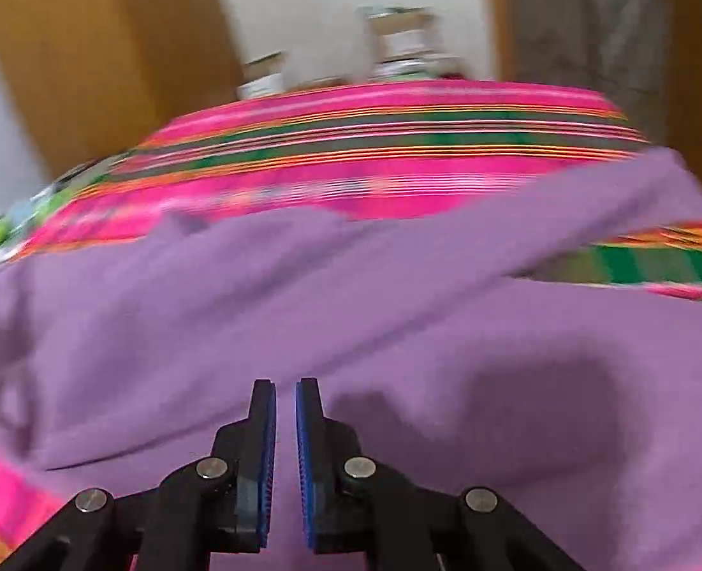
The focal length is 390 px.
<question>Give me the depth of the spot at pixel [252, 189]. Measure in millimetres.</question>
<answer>366</answer>
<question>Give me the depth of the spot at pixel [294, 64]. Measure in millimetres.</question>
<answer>1344</answer>
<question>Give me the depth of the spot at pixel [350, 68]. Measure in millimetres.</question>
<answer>1303</answer>
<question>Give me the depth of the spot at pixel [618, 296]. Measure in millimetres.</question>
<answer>190</answer>
